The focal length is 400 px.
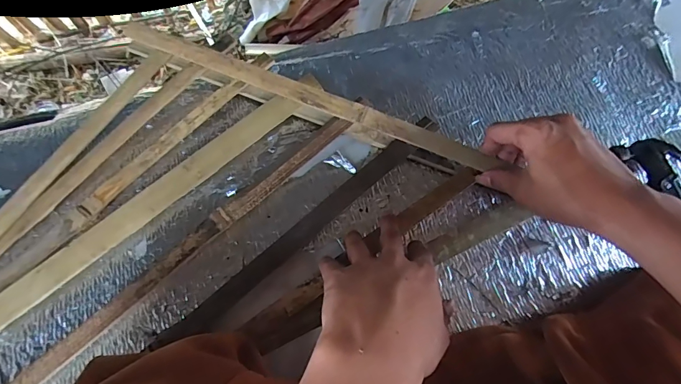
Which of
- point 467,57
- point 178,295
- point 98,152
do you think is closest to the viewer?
point 178,295

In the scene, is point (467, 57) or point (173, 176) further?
point (467, 57)

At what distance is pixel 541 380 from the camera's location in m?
0.299

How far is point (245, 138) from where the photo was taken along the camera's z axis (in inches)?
16.96

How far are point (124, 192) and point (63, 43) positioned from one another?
1.065m

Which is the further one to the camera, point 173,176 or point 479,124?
point 479,124

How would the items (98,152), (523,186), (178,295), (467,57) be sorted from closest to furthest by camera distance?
(523,186) < (178,295) < (98,152) < (467,57)

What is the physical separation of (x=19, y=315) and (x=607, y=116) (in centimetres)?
62.6

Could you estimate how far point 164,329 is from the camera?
36.1 centimetres

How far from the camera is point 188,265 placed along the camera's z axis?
1.264 ft

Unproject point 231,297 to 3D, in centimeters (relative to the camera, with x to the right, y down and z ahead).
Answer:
(-9.7, 9.4, 35.9)

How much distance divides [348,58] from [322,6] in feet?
2.286

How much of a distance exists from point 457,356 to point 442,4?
101.7cm

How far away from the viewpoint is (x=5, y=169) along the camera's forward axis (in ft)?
1.390

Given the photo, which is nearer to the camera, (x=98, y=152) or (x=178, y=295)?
(x=178, y=295)

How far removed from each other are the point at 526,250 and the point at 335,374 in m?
0.279

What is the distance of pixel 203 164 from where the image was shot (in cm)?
41.3

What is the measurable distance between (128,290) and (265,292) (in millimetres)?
121

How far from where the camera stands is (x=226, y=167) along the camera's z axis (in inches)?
16.67

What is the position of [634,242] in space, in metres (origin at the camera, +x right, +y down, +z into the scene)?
(0.205, 0.035, 0.281)

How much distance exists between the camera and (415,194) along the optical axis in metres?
0.422

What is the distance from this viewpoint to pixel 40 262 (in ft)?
1.240

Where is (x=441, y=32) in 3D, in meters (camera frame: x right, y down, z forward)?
(0.124, -0.196, 0.495)
